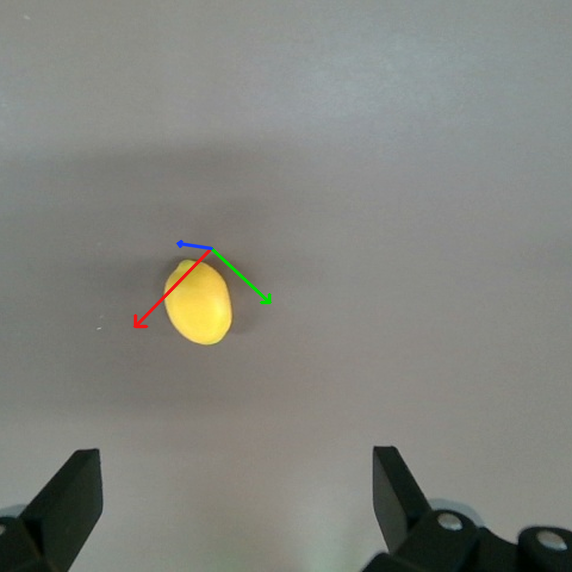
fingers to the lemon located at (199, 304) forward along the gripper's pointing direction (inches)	11
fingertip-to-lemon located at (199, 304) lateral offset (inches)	2 left
